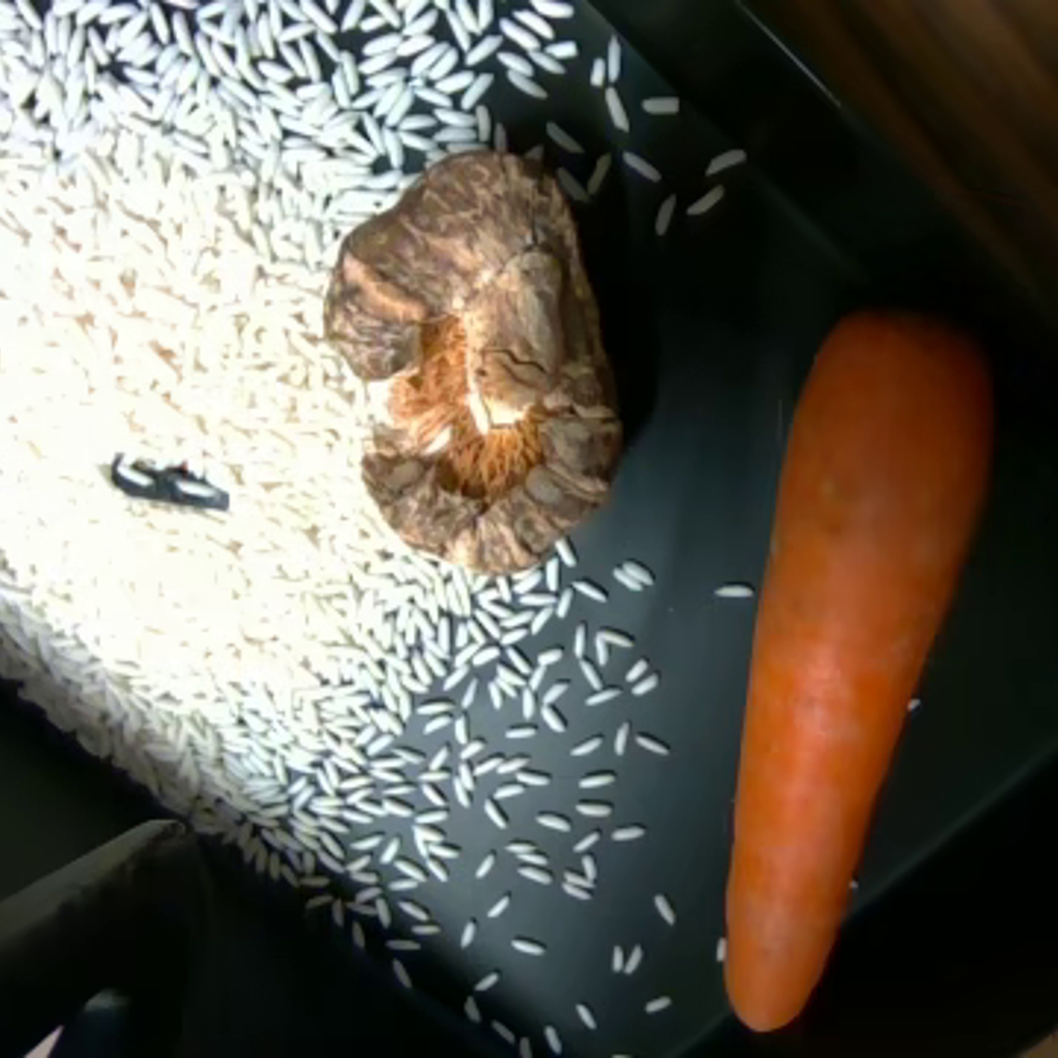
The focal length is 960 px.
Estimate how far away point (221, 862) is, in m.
0.197
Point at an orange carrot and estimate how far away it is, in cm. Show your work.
Location: (844, 648)
Edges: (754, 654), (914, 691)
Span in the image = √((914 - 754)² + (691 - 654)²) = 164 px
True span ≈ 2.6 cm
Distance = focal length × true span / span in the image = 960 × 2.6 / 164 = 15.2 cm
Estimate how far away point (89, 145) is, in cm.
16.0
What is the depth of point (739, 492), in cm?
17.1
